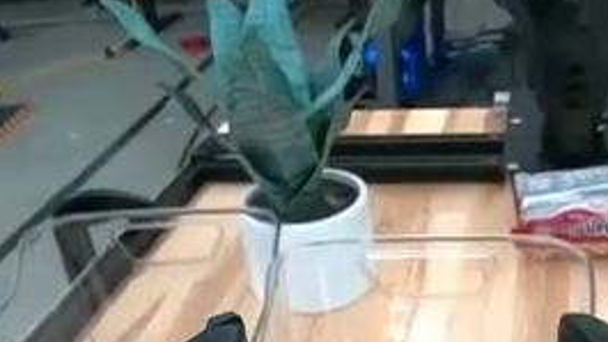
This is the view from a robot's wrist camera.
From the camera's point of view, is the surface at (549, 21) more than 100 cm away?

No.

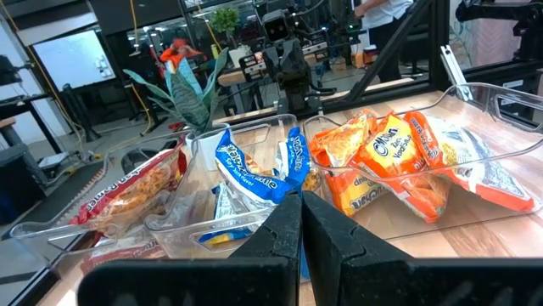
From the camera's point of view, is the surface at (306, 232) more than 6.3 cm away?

Yes.

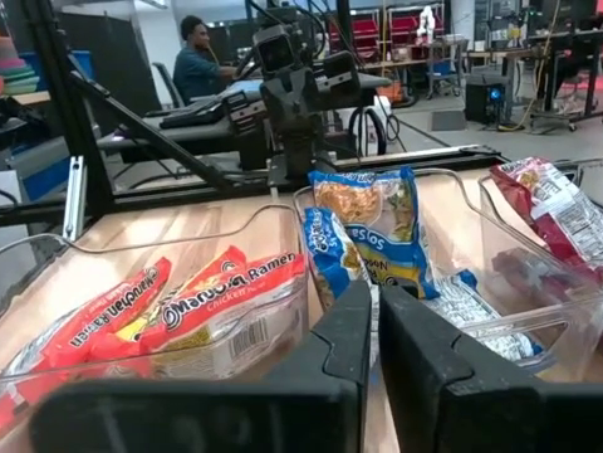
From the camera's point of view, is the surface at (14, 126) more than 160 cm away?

No.

